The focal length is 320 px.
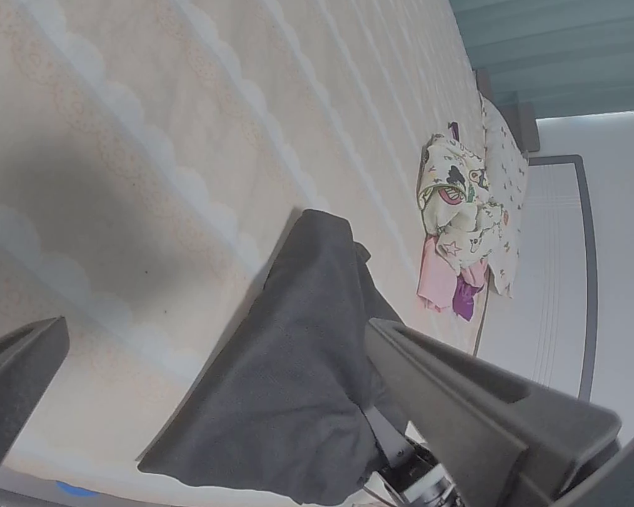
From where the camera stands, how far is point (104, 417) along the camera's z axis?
13.4 cm

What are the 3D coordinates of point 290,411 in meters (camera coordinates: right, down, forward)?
(-0.014, 0.114, 0.235)

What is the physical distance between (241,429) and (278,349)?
0.056 metres

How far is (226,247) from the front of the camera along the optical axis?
185 mm

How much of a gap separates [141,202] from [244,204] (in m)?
0.069

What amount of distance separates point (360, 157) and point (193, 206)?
0.207m

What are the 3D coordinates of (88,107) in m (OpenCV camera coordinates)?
(-0.094, -0.059, 0.104)

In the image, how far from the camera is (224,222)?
181 millimetres

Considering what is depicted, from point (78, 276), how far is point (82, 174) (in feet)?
0.146

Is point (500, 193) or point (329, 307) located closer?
point (329, 307)

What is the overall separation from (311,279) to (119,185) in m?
0.139

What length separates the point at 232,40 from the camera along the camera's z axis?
16.7cm

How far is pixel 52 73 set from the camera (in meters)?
0.087

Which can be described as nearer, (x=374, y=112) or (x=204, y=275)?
(x=204, y=275)

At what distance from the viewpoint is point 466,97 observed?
976 mm

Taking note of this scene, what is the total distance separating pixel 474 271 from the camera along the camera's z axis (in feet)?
2.426

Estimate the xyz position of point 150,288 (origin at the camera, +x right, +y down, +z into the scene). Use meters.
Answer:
(-0.078, 0.020, 0.146)

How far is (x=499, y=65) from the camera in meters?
1.476

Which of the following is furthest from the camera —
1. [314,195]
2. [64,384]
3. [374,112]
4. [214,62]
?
[374,112]

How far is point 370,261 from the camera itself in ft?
1.190

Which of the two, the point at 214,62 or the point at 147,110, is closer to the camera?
the point at 147,110

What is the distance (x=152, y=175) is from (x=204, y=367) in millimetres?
115

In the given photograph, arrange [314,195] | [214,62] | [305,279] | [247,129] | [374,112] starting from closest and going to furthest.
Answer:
[214,62] → [247,129] → [305,279] → [314,195] → [374,112]
